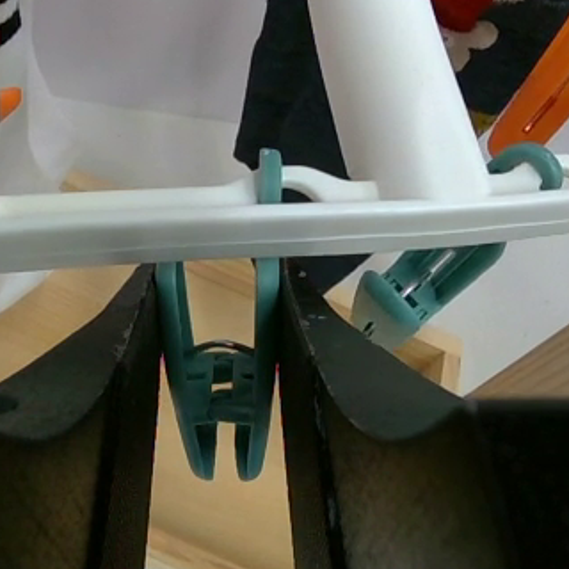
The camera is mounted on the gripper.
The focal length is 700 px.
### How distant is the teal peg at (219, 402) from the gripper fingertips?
28 millimeters

